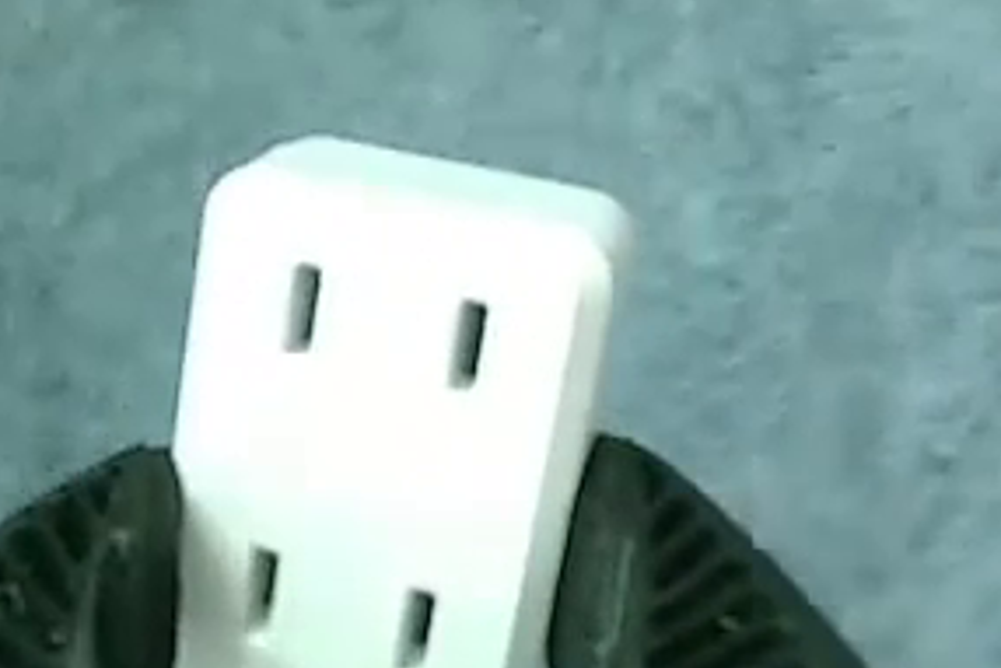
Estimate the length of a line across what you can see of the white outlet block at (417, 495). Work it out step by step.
True size: about 3.0 cm
Edges: (175, 453), (565, 521)
Size in pixels = sqrt((565 - 175)^2 + (521 - 453)^2) = 396 px
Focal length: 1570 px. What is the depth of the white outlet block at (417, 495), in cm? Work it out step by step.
Depth = focal length * true size / size in pixels = 1570 * 3.0 / 396 = 11.9 cm
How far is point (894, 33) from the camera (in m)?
0.186
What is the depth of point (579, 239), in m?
0.113
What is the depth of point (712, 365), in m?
0.193
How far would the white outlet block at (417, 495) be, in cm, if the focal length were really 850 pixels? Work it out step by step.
Depth = focal length * true size / size in pixels = 850 * 3.0 / 396 = 6.4 cm
